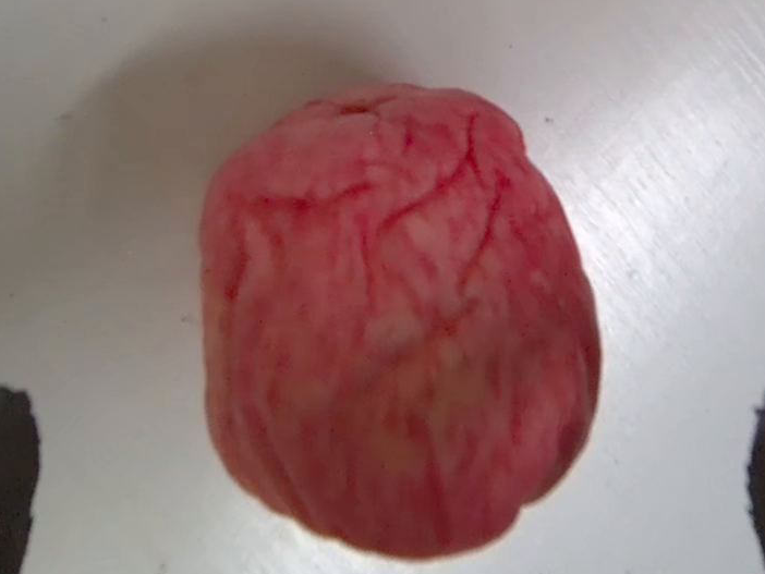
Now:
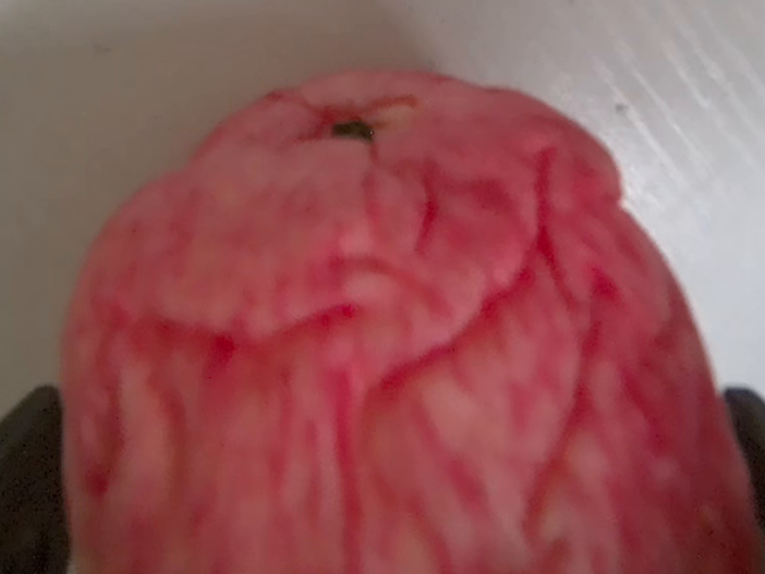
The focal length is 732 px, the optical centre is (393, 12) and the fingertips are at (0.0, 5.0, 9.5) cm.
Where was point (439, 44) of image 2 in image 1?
[420, 73]
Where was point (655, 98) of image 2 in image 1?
[570, 115]
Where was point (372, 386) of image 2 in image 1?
[380, 221]
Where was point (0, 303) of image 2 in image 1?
[119, 252]
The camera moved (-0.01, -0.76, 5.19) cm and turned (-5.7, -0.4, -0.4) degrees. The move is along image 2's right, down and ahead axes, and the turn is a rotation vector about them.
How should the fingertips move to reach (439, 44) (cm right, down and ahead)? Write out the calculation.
Match in image 1: (420, 73)
Lens distortion: small, but non-square pixels can throw off triangulation
Estimated depth: about 11.1 cm
Right of the camera = (x - centre x) * depth / focal length = (439 - 393) * 11.1 / 732 = 0.7 cm
Down from the camera = (y - centre y) * depth / focal length = (44 - 12) * 11.1 / 732 = 0.5 cm
From the fingertips = (right, down, depth) - fingertips = (0.7, 0.5, 11.1) - (0.0, 5.0, 9.5) = (0.7, -4.5, 1.6) cm
Between the fingers? no
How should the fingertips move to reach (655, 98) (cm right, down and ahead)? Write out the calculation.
Match in image 1: (570, 115)
Lens distortion: small
Corrected for the turn = (570, 115) rotated by (5.7, 0.4, 0.4) degrees = (573, 43)
Parallax in x = 573 - 655 = -82 px
Pixels from centre = 573 - 393 = 180 px
Depth = (focal length * move right - pixels from centre * move ahead) / parallax = (732 * (-0.01) - 180 * 5.19) / (-82) = (-7.32 - 934.2) / (-82) = -941.52 / (-82) = 11.5 cm
Right of the camera = (x - centre x) * depth / focal length = (655 - 393) * 11.5 / 732 = 4.1 cm
Down from the camera = (y - centre y) * depth / focal length = (98 - 12) * 11.5 / 732 = 1.4 cm
From the fingertips = (right, down, depth) - fingertips = (4.1, 1.4, 11.5) - (0.0, 5.0, 9.5) = (4.1, -3.6, 2.0) cm
Between the fingers? no
